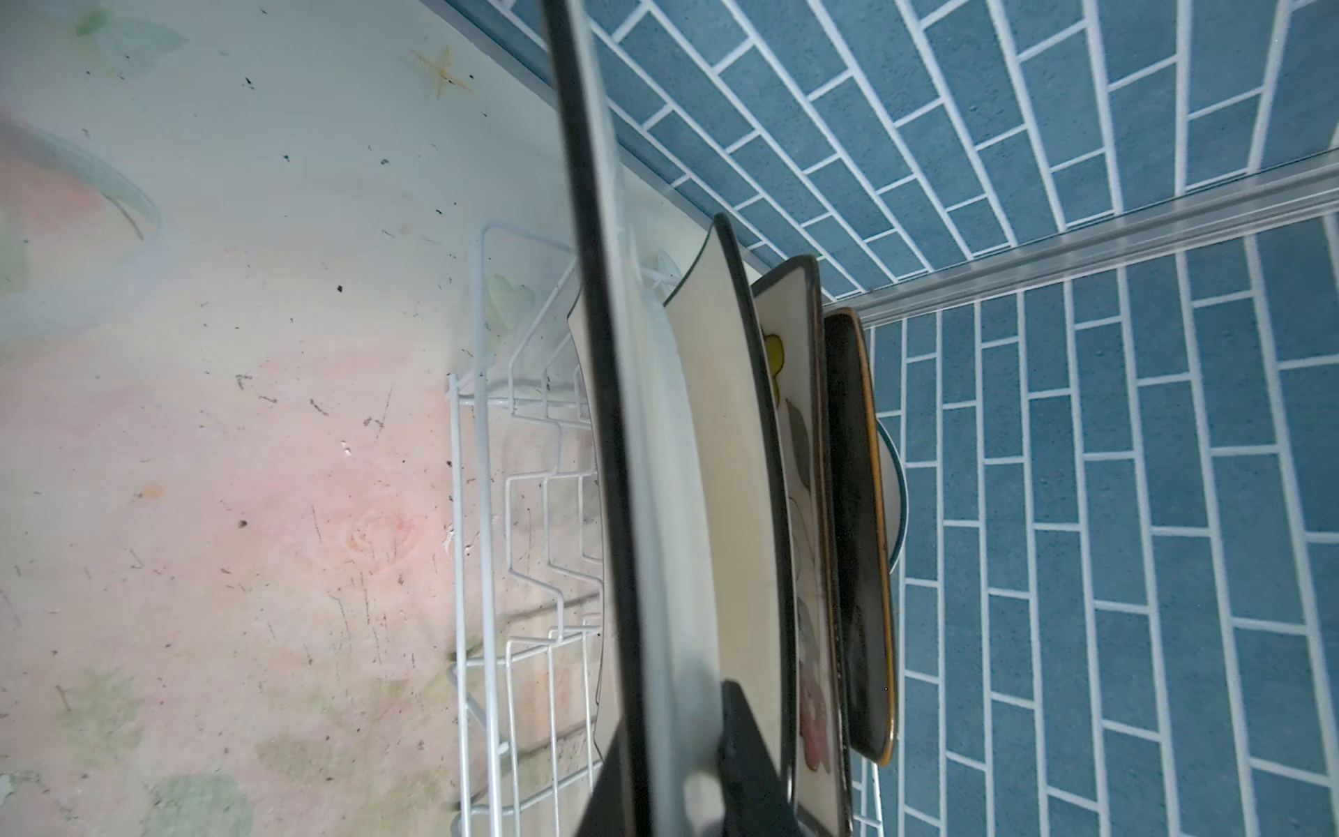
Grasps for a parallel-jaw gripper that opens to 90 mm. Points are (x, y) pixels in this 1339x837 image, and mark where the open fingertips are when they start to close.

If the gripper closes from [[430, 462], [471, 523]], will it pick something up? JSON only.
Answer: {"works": false, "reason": "slips"}

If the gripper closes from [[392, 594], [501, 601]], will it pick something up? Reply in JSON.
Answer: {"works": true}

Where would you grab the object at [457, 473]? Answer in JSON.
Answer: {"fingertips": [[420, 565], [470, 557]]}

